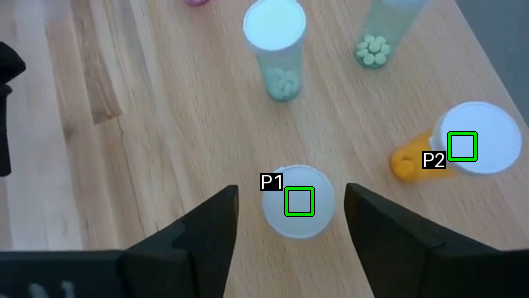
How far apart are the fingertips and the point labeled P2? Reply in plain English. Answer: 64mm in a straight line.
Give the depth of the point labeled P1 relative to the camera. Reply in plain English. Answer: I'd estimate 96mm.
